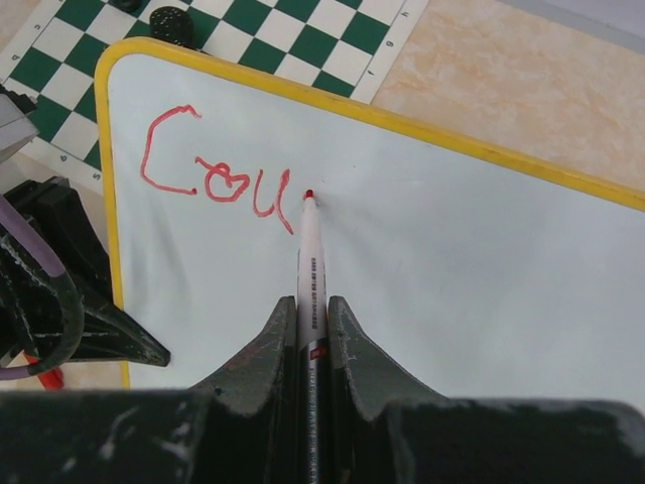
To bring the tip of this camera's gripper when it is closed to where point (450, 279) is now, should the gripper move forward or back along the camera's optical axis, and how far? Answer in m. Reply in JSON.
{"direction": "forward", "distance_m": 0.048}

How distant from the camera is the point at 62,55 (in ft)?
1.376

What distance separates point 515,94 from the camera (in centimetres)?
41.0

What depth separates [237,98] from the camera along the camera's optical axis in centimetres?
17.7

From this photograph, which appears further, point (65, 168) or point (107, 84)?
point (65, 168)

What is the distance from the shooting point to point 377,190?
183 mm

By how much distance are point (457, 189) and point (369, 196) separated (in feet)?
0.118

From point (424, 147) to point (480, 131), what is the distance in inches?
10.44

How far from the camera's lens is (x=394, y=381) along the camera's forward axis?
7.5 centimetres

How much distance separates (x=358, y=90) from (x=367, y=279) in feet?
0.850

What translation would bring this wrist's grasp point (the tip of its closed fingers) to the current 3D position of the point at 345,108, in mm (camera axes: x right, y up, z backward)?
(11, 73, -20)

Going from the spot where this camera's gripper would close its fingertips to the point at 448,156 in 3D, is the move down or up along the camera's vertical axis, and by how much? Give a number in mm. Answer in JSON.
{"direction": "up", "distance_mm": 55}

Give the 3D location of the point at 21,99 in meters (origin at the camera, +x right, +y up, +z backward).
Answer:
(-0.154, 0.073, -0.223)

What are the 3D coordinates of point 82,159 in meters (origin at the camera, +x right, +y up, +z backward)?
(-0.218, 0.075, -0.397)

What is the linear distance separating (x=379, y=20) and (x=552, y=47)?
0.172 m

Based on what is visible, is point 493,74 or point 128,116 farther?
point 493,74

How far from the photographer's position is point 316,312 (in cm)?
11.7

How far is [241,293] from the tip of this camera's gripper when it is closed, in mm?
97

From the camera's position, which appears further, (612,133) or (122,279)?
(612,133)

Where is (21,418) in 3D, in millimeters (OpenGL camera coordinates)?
(-22, -13, -32)

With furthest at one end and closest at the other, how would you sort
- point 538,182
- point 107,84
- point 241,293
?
point 241,293, point 107,84, point 538,182

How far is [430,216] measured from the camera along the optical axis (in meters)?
0.183

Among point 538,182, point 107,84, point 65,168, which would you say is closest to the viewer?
point 538,182

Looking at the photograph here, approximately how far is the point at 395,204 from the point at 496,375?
4.31 inches

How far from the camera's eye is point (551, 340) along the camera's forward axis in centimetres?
20.1

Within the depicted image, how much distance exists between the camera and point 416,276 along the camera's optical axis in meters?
0.201

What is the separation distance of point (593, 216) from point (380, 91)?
284 millimetres
